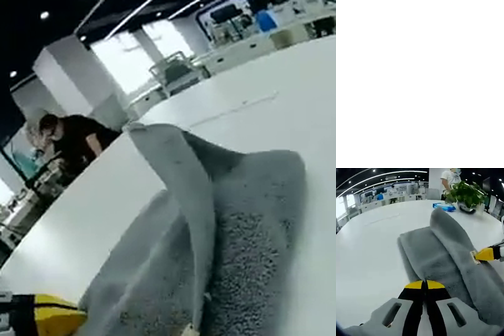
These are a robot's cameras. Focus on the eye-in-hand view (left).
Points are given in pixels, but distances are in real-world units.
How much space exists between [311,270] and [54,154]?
203.7 centimetres

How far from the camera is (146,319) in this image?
127 mm

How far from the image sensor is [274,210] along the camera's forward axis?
156mm

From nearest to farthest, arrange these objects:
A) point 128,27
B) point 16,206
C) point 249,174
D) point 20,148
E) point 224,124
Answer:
1. point 249,174
2. point 224,124
3. point 20,148
4. point 16,206
5. point 128,27

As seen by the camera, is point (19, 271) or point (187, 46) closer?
point (19, 271)

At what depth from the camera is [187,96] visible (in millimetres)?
990

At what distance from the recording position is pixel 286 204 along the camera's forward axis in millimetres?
160

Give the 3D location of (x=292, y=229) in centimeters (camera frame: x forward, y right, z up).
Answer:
(14.7, 7.8, -3.5)

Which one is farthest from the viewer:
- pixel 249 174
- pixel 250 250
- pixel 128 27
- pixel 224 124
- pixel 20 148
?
pixel 128 27

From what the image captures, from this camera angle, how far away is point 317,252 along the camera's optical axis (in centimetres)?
13.0

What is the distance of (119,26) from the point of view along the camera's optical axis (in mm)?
4880

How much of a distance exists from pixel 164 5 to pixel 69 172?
5128 millimetres

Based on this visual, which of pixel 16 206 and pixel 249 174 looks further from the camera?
pixel 16 206

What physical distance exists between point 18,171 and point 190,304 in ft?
6.064

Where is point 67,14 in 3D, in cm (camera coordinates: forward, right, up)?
(339.4, -151.9, 247.5)

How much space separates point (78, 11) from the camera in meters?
3.522

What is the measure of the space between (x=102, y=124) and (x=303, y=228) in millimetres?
2307

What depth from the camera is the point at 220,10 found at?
4571mm

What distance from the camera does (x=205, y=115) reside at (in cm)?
56.2

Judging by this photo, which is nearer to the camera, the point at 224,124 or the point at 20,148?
the point at 224,124

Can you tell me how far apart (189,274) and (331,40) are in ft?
2.710

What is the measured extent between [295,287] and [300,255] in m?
0.023

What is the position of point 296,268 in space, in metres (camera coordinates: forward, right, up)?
(0.130, 0.074, -0.054)
